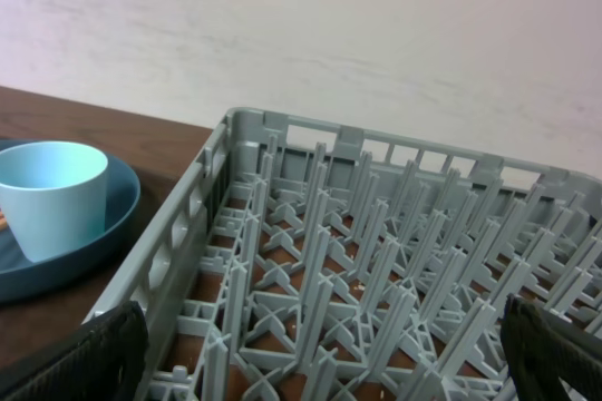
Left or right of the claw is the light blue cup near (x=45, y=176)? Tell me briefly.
Should be left.
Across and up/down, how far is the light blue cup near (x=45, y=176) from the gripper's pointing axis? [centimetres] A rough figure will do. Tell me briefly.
Move 23 cm left and 4 cm down.
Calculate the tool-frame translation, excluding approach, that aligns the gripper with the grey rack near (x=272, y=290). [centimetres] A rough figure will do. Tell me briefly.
Move the gripper 4 cm left and 13 cm down.
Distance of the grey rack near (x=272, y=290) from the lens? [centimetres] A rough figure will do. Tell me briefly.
32 cm from the camera.
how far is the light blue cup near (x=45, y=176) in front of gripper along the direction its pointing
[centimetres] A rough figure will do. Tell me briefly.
Approximately 21 cm.
